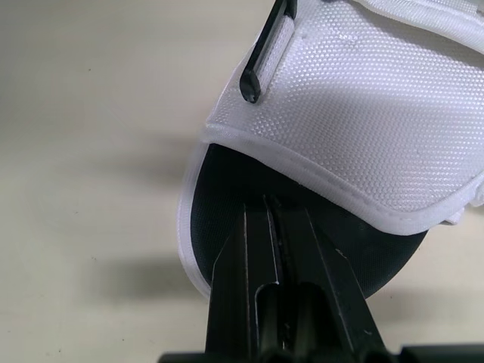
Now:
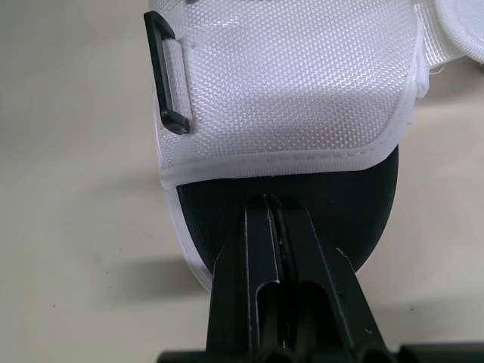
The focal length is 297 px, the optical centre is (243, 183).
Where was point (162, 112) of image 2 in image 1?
moved
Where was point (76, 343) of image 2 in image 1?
out of view
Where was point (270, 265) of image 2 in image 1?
on the gripper
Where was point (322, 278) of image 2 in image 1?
on the gripper
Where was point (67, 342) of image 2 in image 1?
out of view
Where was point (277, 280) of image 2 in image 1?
on the gripper
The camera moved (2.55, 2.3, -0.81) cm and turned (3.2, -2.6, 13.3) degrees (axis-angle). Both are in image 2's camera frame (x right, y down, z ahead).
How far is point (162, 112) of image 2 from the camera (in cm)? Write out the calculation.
Match in image 1: it moved, so can't triangulate
Estimated depth: about 8.0 cm
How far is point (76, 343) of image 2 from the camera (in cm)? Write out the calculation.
Match in image 1: out of view, so can't triangulate
Estimated depth: about 9.6 cm
